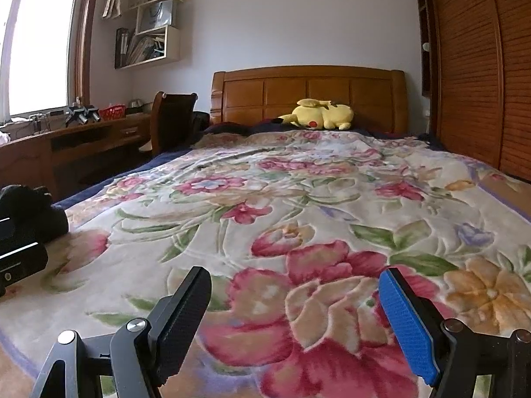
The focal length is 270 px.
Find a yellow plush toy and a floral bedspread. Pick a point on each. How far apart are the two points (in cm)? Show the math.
Yellow plush toy: pixel (312, 113), depth ≈ 161.6 cm
Floral bedspread: pixel (295, 374), depth ≈ 19.2 cm
Offset across the image ≈ 70.6 cm
Depth offset = 161.6 - 19.2 = 142.4 cm
Distance = √(offset across the image² + depth offset²) = √(70.6² + 142.4²) = 158.9 cm
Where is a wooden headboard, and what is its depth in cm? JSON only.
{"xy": [249, 97], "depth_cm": 182.4}
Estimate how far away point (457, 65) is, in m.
1.098
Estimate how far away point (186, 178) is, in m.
0.813
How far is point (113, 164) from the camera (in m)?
1.449
